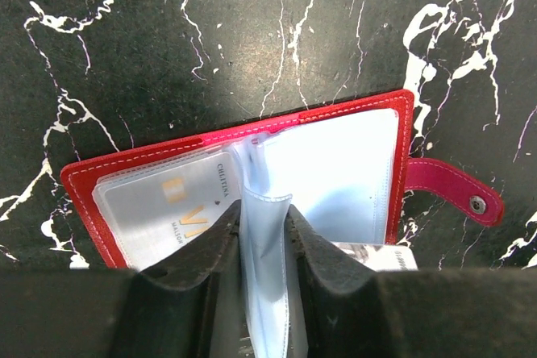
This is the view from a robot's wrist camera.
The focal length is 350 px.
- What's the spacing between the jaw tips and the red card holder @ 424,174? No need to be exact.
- 10 cm
